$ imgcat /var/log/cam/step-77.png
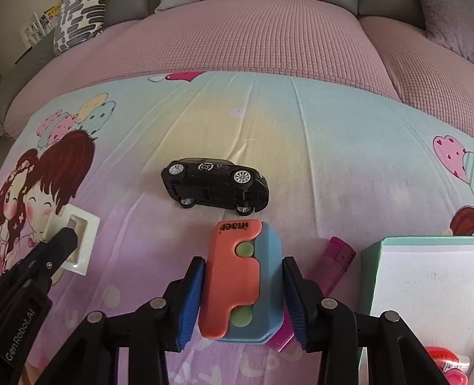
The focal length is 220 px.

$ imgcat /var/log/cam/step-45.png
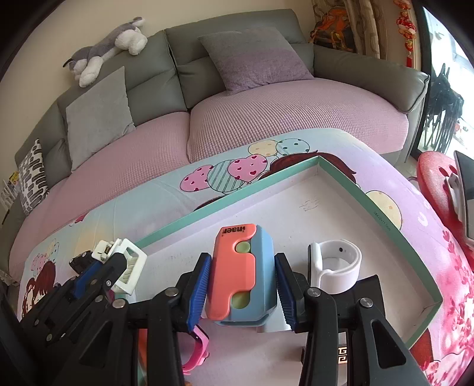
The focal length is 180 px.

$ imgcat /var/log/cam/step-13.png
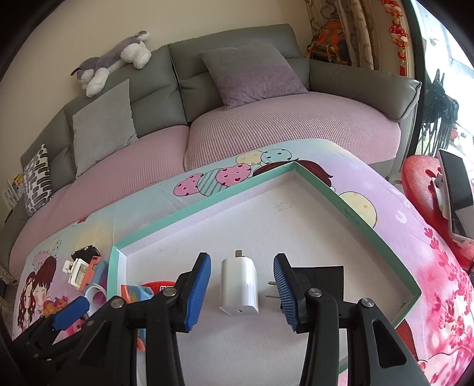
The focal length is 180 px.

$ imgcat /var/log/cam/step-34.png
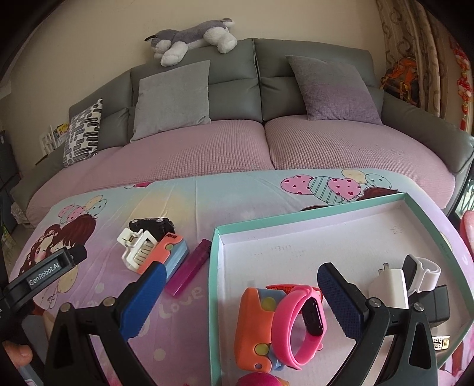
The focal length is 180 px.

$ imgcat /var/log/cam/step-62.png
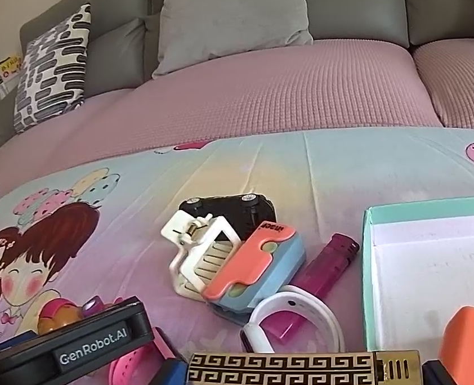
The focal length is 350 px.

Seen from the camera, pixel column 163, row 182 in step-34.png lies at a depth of 14 inches.
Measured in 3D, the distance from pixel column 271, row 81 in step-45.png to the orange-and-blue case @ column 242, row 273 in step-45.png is 30 inches.
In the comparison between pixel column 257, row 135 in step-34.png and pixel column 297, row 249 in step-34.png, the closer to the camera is pixel column 297, row 249 in step-34.png.
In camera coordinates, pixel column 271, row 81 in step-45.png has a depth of 24 inches.
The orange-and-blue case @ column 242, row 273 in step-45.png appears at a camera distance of 4 inches.
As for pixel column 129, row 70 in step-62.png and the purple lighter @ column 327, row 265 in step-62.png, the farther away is pixel column 129, row 70 in step-62.png.
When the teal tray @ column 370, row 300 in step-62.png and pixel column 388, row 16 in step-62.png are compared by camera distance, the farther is pixel column 388, row 16 in step-62.png.
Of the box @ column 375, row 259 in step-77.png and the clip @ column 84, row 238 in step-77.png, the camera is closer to the box.
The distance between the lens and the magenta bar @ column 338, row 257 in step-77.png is 5 inches.
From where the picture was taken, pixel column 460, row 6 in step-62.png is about 25 inches away.
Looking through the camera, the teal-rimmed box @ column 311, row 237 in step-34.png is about 8 inches away.
